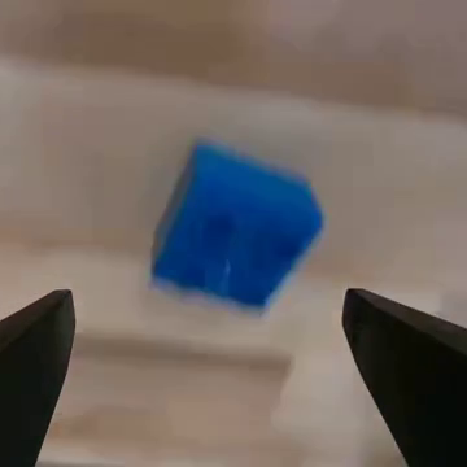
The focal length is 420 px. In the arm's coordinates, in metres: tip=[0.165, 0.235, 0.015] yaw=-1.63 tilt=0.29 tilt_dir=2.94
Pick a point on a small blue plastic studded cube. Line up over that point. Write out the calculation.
Small blue plastic studded cube: pixel (235, 226)
Where the gripper would land: (212, 247)
Offset right in the image: about 0.004 m
Offset up in the image: about 0.020 m
Image right, in the arm's axes = (cos(yaw), sin(yaw)) = (cos(-1.63), sin(-1.63)) = (-0.059, -0.998)
Image up, in the arm's axes = (-sin(yaw), cos(yaw)) = (0.998, -0.059)
Move = offset right * image right + offset up * image up = 0.004 * (-0.059, -0.998) + 0.020 * (0.998, -0.059) = (0.020, -0.005) m
Goal = tip + move = (0.165, 0.235) + (0.020, -0.005) = (0.185, 0.230) m
Distance to move = sqrt(0.020^2 + (-0.005)^2) = 0.021 m
Already lined up (within 0.02 m)? 0.021 >= 0.02, so no
